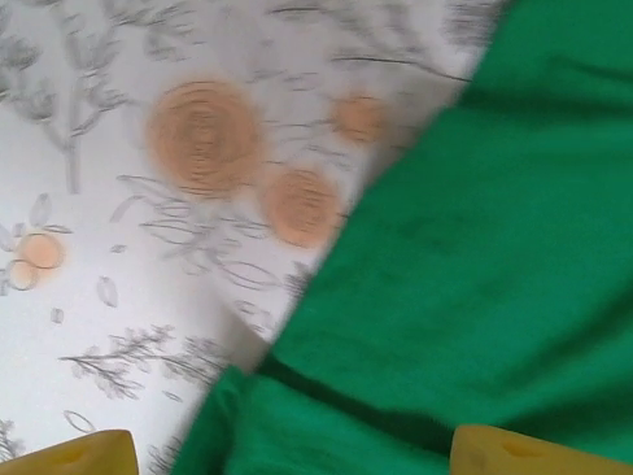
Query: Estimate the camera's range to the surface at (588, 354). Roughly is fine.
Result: 0.21 metres.
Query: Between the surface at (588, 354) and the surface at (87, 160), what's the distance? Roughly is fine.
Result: 0.21 metres.
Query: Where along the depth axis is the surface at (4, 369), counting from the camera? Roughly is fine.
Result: 0.15 metres.
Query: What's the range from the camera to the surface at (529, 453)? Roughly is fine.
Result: 0.08 metres.
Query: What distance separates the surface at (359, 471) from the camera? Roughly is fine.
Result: 0.18 metres.
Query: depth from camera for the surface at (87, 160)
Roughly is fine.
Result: 0.16 metres.
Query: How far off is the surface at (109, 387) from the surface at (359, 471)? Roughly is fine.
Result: 0.10 metres.
